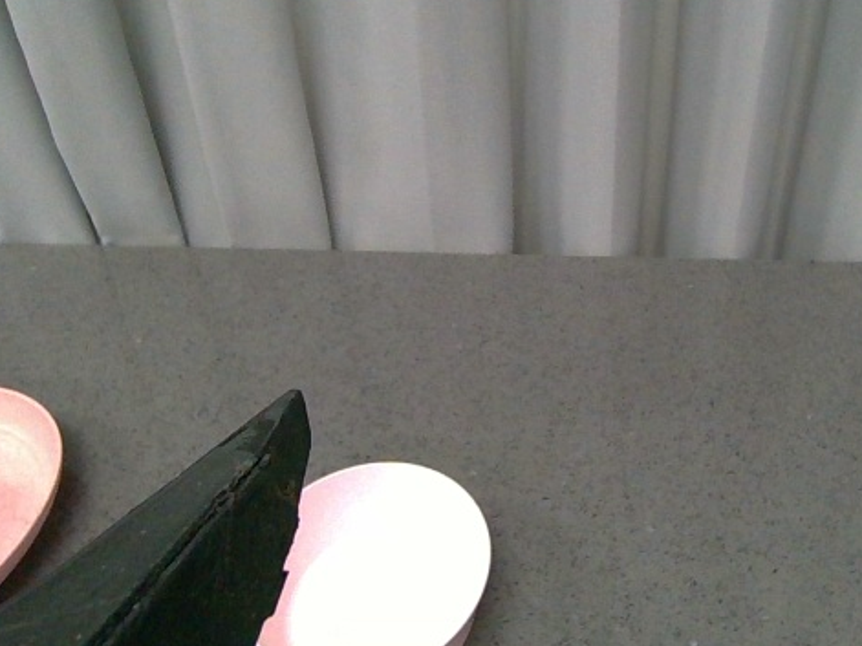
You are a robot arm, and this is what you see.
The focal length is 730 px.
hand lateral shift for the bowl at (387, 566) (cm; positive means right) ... -9.0
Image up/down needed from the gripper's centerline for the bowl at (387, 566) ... down
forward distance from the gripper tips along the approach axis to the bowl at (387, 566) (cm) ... 18.4
